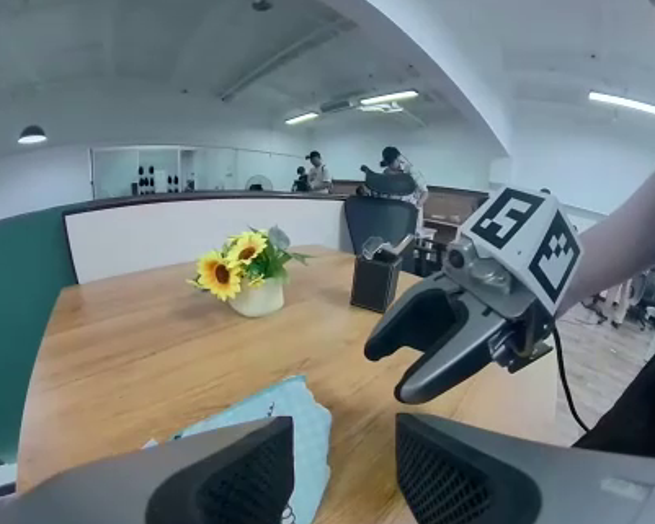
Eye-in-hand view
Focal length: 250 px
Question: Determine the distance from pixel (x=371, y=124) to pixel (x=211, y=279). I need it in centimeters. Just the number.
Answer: 554.7

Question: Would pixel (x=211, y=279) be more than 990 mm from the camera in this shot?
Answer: no

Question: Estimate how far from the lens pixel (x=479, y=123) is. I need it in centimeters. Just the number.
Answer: 269.9

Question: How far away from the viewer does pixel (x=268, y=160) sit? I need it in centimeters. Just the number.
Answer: 575.2

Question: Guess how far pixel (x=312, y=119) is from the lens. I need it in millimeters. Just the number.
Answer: 5586

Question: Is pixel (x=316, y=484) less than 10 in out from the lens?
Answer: yes

